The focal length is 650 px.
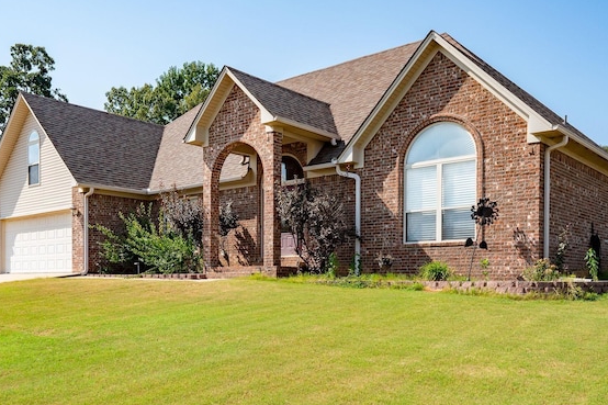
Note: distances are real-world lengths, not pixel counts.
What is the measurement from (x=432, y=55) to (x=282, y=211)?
17.4ft

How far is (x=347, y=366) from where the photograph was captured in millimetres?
7376

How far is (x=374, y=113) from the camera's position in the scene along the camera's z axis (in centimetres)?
1582

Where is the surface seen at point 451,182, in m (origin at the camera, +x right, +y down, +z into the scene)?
(3.42, -0.46, 15.01)

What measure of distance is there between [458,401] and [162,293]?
29.3 feet

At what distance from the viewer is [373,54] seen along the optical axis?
2174cm

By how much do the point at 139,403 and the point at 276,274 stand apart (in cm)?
970

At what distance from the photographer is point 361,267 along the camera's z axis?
53.4 feet

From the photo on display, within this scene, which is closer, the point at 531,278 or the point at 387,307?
the point at 387,307

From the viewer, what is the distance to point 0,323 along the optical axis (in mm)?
11336

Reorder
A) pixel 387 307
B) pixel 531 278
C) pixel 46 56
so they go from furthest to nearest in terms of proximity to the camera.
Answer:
pixel 46 56 → pixel 531 278 → pixel 387 307

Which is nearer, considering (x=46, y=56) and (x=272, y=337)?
(x=272, y=337)

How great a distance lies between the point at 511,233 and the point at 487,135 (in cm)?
223

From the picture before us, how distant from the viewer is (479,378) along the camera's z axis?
6.74 meters

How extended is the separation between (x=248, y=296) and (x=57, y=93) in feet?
102

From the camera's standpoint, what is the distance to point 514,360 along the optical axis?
7333 millimetres

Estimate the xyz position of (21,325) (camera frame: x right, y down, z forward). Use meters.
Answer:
(-4.69, 2.04, 10.96)

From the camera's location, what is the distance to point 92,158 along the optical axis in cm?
2328

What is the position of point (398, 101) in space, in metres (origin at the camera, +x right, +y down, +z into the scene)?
(2.33, -2.48, 15.94)

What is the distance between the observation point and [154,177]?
947 inches

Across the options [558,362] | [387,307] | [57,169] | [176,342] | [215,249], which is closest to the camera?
[558,362]

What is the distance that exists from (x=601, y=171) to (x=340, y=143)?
7171mm

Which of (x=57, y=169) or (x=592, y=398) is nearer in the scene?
(x=592, y=398)
